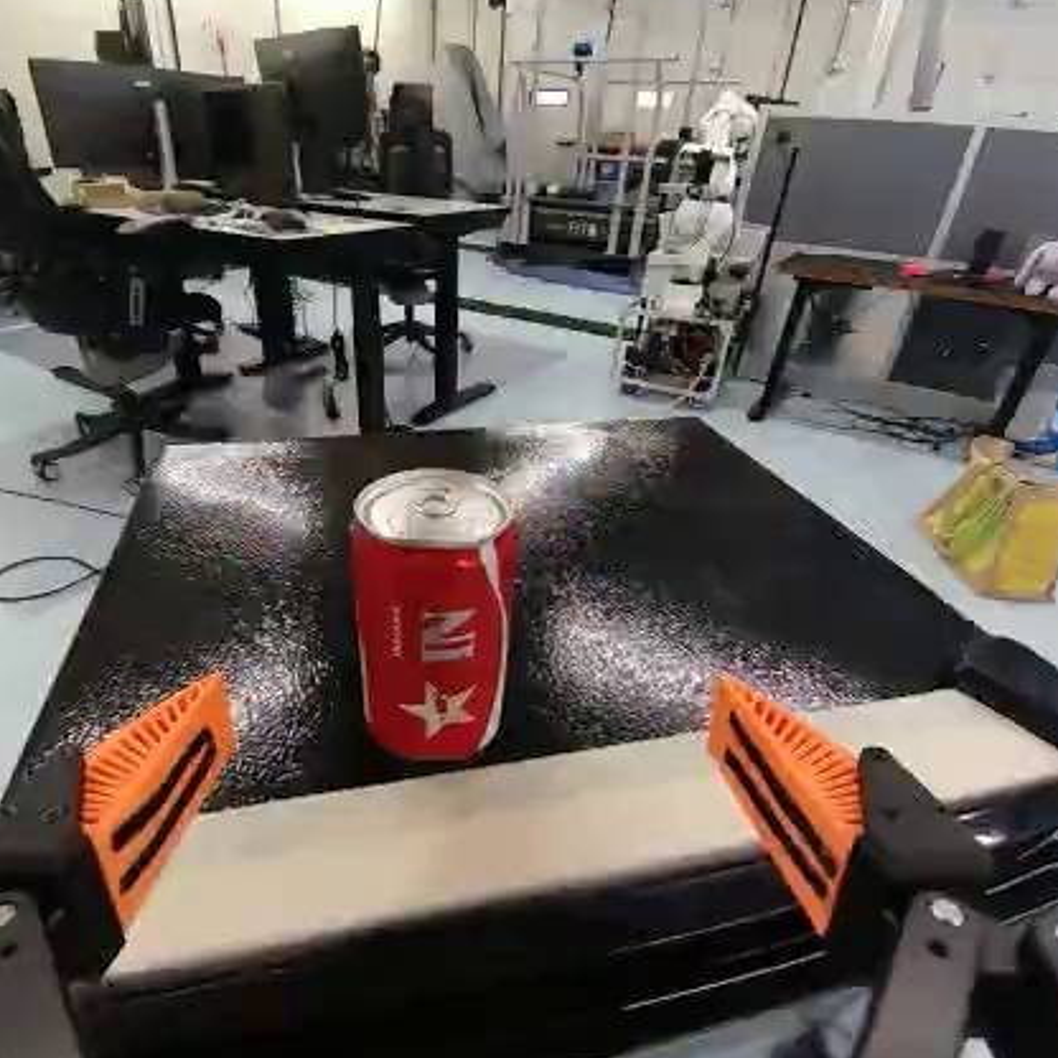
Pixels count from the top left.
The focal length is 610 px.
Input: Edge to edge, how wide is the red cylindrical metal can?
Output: 5.6cm.
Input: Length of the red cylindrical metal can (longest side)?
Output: 11.5cm.
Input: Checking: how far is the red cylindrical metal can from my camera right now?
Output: 21.1cm.
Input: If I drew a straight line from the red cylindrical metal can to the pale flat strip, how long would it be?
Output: 7.5cm.
